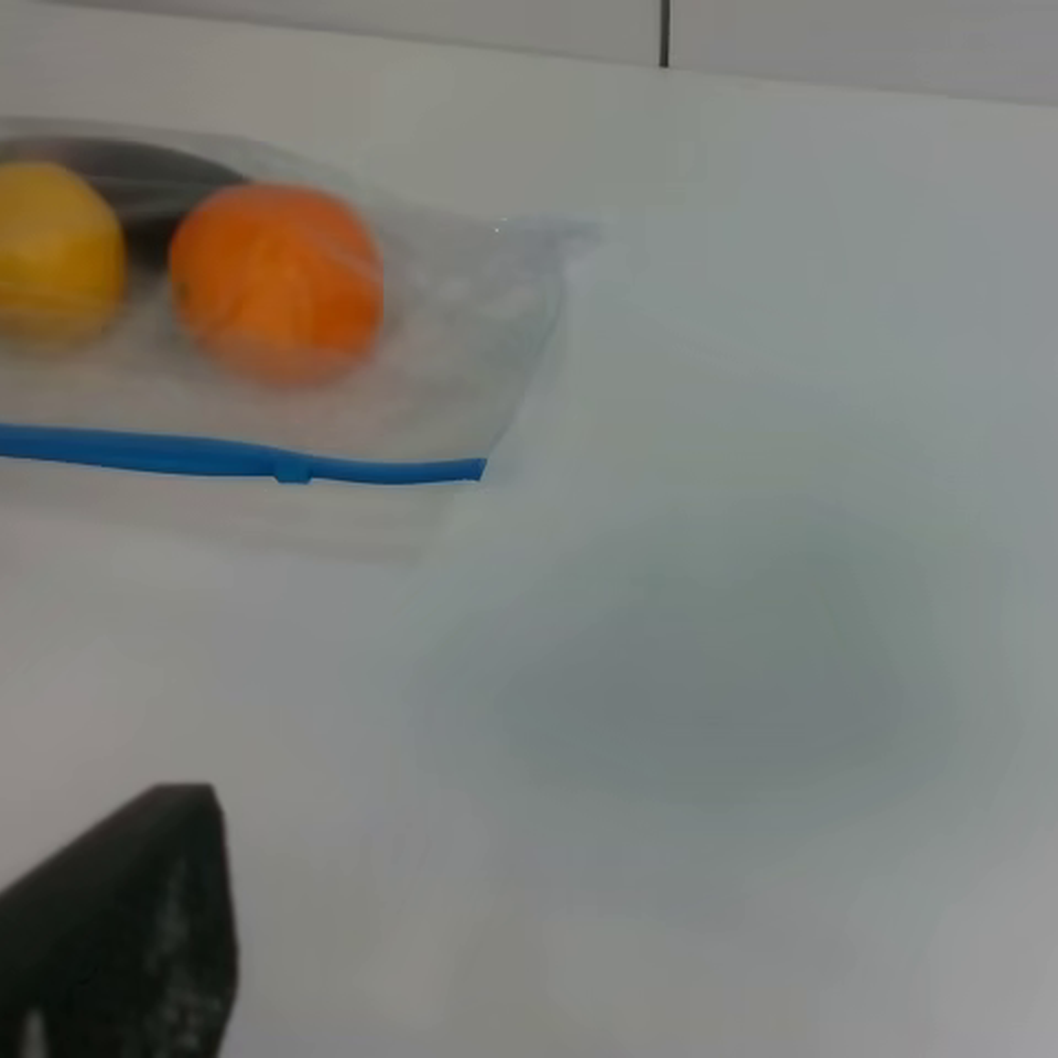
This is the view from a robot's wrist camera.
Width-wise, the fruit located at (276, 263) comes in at 75 mm.
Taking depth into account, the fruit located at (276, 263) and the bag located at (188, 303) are 39 mm apart.
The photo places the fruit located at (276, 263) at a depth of 481 mm.
